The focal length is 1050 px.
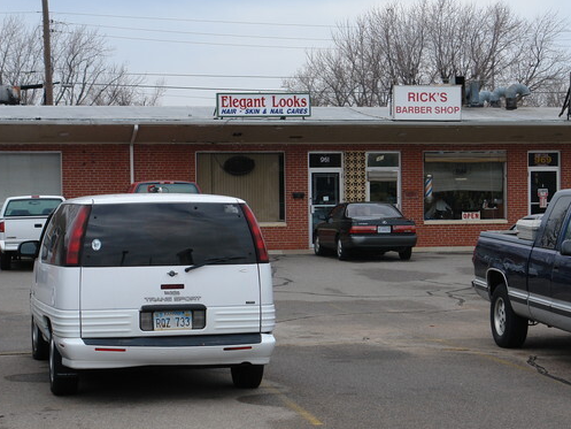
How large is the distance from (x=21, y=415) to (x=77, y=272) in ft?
4.13

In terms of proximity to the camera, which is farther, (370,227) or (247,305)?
(370,227)

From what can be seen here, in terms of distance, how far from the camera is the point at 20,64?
6026cm

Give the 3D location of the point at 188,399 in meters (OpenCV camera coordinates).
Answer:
(-0.85, 1.64, 9.30)

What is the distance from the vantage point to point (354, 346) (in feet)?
41.9

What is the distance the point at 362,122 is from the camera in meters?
29.6

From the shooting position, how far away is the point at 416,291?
65.6 ft

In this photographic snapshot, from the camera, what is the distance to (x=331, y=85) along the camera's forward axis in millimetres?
58787

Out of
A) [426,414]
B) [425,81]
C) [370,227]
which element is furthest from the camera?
[425,81]

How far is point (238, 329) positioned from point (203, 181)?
22422 mm

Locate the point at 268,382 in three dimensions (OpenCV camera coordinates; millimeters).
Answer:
(-168, 1637, 10203)

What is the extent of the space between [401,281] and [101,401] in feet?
44.0

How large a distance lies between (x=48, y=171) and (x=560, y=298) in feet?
72.7

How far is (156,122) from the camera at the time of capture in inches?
1115

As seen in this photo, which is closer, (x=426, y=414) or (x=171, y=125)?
(x=426, y=414)

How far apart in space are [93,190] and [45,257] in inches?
807

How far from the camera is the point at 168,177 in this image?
30854mm

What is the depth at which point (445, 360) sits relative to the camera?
11.6 m

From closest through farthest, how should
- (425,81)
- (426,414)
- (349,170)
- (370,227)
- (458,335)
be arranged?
1. (426,414)
2. (458,335)
3. (370,227)
4. (349,170)
5. (425,81)

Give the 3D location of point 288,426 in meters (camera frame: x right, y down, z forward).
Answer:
(0.03, 1.66, 8.18)

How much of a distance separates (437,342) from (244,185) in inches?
732

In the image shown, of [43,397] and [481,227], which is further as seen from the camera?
[481,227]

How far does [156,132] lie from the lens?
2982cm
